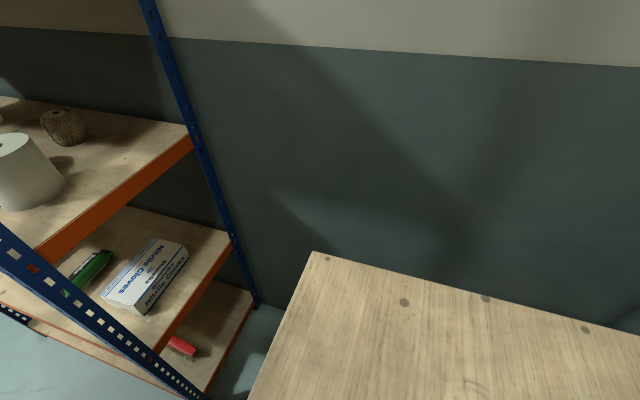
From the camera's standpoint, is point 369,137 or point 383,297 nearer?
point 383,297

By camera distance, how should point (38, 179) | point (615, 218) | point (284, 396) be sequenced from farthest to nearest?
point (615, 218), point (38, 179), point (284, 396)

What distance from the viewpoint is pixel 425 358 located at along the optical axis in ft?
1.15

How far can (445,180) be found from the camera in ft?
1.94

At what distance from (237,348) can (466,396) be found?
3.666 ft

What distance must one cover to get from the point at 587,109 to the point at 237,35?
60.5 cm

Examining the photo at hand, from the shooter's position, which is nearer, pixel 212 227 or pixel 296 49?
pixel 296 49

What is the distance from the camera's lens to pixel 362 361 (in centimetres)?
35.0

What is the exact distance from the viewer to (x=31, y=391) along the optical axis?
1.11 m

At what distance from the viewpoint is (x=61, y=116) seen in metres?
0.62

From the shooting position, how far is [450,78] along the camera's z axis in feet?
1.52

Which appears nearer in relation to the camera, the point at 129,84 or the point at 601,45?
the point at 601,45

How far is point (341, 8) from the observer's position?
449 mm

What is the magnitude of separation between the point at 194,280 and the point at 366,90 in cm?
74.6

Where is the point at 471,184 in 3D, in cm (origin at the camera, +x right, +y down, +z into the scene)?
(31.3, -3.2, 57.7)

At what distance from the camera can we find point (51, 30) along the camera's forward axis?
0.67 m

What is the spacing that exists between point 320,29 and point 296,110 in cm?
16.3

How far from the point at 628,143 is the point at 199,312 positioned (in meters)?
1.42

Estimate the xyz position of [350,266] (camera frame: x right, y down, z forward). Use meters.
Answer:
(0.049, 0.108, 0.452)

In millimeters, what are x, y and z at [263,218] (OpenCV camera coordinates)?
(-181, 59, 893)

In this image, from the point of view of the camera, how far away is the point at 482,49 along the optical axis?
0.42 meters

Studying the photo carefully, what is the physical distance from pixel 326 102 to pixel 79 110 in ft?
2.46

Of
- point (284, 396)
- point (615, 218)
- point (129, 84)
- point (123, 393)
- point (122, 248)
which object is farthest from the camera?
point (123, 393)
